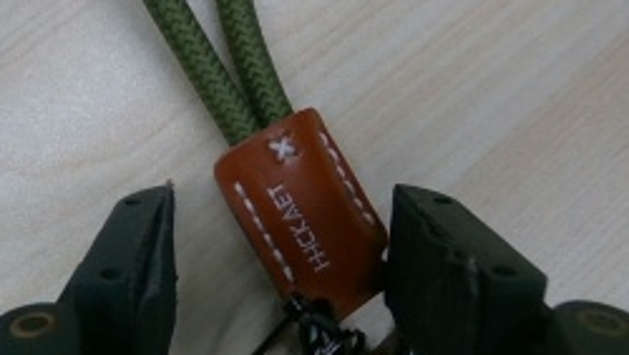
narrower than 4 centimeters, the tan leather charm near (295, 200)?
Yes.
Please report the distance between the lens and the tan leather charm near (295, 200). Give it in cm. No need to be exact.
10 centimeters.
So how long's the tan leather charm near (295, 200) (cm)? No need to be exact.
4 centimeters.
